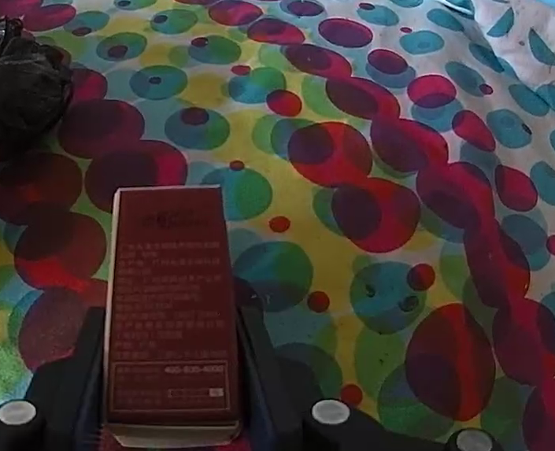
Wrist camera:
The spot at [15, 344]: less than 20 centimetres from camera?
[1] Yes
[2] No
[1] Yes

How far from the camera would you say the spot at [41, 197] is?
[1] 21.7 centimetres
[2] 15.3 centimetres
[2] 15.3 centimetres

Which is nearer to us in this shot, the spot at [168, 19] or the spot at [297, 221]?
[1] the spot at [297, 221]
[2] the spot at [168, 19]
[1] the spot at [297, 221]

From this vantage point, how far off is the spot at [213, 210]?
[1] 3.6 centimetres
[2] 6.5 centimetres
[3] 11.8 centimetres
[3] 11.8 centimetres

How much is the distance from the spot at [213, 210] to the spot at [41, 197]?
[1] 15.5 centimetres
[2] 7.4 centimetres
[2] 7.4 centimetres

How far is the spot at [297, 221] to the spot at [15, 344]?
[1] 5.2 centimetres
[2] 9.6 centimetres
[2] 9.6 centimetres

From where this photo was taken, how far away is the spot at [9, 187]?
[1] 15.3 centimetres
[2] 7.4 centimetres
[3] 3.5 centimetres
[1] 15.3 centimetres

